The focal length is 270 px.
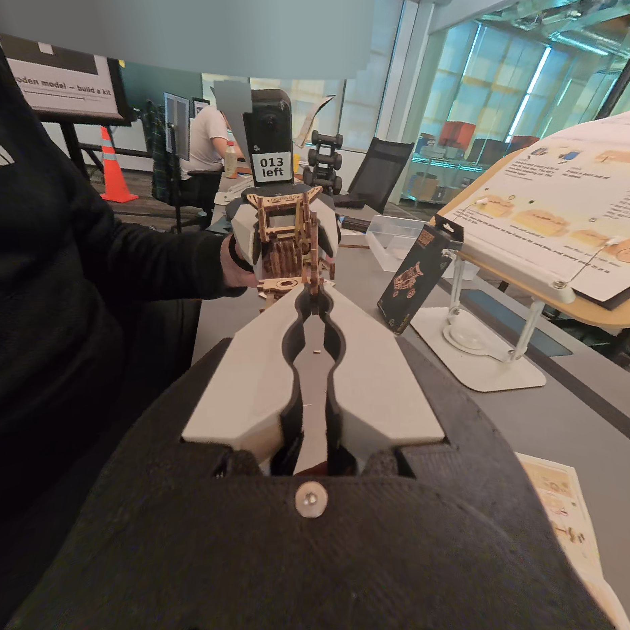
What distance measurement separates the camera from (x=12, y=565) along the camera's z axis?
0.199 meters

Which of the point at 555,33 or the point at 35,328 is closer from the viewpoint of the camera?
the point at 35,328

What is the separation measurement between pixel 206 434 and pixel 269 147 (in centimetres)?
27.9

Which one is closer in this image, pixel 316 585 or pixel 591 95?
pixel 316 585

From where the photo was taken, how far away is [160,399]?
0.073m

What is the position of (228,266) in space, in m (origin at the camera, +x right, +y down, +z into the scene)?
(-0.105, -0.059, 0.327)

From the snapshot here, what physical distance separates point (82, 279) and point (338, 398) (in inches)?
13.23

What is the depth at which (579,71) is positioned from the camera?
407.4 centimetres

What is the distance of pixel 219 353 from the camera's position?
0.087m

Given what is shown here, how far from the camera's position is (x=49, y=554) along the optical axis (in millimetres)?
207

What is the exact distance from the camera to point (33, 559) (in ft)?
0.668

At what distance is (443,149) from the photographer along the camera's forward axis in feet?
15.621

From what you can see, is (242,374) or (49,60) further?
(49,60)

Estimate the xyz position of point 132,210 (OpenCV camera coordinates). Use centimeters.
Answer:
(-195.1, -111.8, 287.9)

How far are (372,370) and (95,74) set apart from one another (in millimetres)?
871

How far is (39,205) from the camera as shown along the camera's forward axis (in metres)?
0.232

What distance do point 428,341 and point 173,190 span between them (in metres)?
2.068

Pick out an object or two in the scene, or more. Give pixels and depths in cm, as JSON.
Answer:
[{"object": "open paper instruction booklet", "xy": [565, 520], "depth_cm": 25.7}, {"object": "dark kit box", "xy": [414, 275], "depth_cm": 46.9}, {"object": "white book stand", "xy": [481, 349], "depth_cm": 48.1}]
